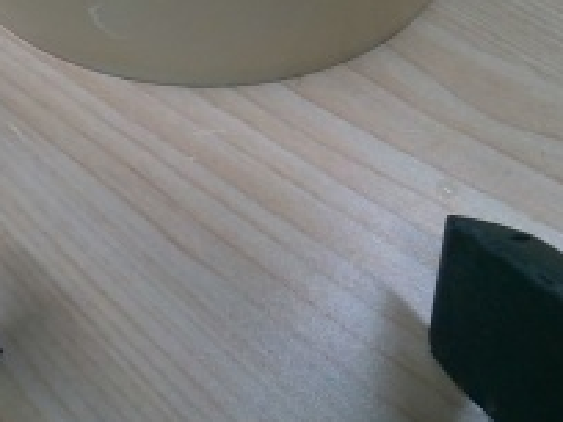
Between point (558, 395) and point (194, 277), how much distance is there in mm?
58

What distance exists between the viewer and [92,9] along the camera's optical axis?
0.365 feet

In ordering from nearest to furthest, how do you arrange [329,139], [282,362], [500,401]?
1. [500,401]
2. [282,362]
3. [329,139]

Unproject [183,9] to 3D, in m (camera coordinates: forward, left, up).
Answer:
(0.110, 0.018, 0.037)

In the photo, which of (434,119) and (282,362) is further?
(434,119)

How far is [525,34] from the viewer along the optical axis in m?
0.151

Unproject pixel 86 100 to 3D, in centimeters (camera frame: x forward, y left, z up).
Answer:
(12.3, 4.1, 2.4)

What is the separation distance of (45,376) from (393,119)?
86mm

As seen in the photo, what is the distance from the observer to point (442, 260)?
0.299 feet

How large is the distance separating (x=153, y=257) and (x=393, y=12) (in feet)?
0.242

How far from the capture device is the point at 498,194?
12.8 centimetres

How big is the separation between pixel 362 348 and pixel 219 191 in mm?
39

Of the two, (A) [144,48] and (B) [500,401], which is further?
(A) [144,48]

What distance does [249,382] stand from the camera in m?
0.100

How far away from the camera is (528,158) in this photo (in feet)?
0.438

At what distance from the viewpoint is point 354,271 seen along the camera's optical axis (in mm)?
114

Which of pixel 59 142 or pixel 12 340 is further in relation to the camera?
pixel 59 142

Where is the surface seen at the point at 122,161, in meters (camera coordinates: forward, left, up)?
(0.117, 0.032, 0.010)

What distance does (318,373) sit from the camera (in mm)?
103

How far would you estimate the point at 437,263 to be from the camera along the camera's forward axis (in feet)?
0.387

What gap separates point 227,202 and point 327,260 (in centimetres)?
2.1

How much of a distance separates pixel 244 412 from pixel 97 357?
26 millimetres

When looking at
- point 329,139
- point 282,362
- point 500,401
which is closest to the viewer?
point 500,401
